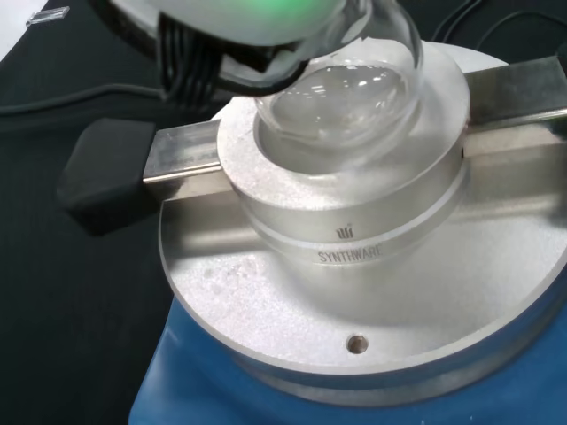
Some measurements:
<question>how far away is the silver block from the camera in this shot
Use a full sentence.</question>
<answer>Looking through the camera, the silver block is about 0.153 meters away.</answer>
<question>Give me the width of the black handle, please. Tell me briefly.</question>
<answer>For the black handle, the width is 0.028 meters.</answer>
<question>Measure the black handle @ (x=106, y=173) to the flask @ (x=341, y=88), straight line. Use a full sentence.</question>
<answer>Going straight from the black handle to the flask covers 0.085 meters.</answer>
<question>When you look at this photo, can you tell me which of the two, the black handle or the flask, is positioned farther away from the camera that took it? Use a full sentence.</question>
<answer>Of the black handle and the flask, the one with the larger depth is the black handle.</answer>
